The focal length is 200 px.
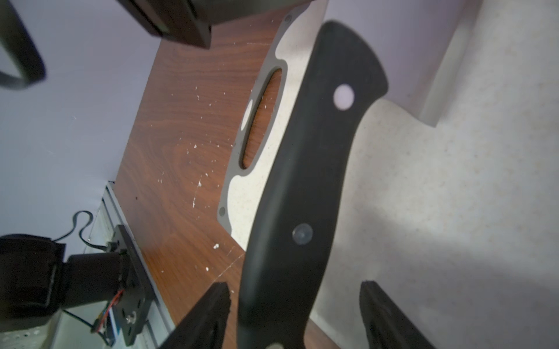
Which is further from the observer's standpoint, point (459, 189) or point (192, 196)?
point (192, 196)

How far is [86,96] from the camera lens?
43.3 cm

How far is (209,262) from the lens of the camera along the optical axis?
0.629 feet

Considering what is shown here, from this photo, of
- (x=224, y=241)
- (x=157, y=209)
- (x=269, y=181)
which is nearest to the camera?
(x=269, y=181)

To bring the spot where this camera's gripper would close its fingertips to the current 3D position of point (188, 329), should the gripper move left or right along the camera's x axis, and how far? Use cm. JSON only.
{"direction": "left", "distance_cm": 3.5}

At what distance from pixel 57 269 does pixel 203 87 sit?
0.280m

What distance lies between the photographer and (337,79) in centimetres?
6.3

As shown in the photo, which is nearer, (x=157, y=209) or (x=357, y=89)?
(x=357, y=89)

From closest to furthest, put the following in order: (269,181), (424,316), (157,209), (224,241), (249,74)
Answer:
(269,181) → (424,316) → (224,241) → (249,74) → (157,209)

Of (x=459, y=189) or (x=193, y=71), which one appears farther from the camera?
(x=193, y=71)

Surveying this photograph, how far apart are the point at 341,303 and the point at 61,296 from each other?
34.3 cm

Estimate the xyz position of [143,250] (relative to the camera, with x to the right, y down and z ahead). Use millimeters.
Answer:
(-210, 104, 290)

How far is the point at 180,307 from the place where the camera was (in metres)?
0.205

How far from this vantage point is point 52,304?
0.760ft

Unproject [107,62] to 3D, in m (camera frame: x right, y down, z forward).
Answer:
(-0.401, -0.237, 0.440)

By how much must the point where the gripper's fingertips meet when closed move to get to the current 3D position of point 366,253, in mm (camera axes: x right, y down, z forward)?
(44, -10, 13)

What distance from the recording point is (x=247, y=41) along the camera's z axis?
9.27 inches

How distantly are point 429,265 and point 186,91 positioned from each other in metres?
0.359

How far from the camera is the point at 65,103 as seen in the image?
41.8 cm

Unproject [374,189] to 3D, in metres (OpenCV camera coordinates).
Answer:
(0.051, 0.008, 0.112)

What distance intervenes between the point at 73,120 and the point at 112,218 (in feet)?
0.733

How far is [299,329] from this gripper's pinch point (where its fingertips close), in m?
0.024

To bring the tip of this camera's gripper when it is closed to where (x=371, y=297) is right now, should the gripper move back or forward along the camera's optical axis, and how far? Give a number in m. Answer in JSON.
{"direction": "back", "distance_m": 0.022}

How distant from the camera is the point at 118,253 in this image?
0.998 ft

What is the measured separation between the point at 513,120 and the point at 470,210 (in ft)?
0.132

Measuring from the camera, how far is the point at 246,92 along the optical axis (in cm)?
21.4

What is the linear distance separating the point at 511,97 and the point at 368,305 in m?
0.104
